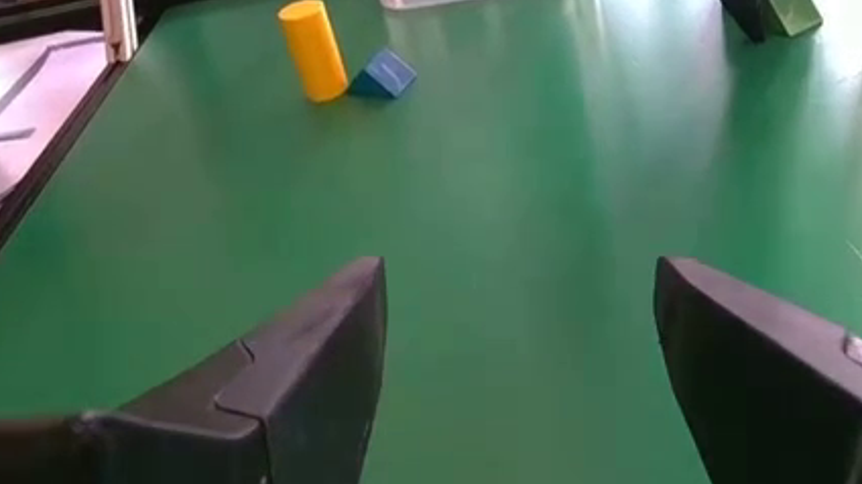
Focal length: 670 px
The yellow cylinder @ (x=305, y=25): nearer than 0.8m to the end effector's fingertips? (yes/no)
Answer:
Yes.
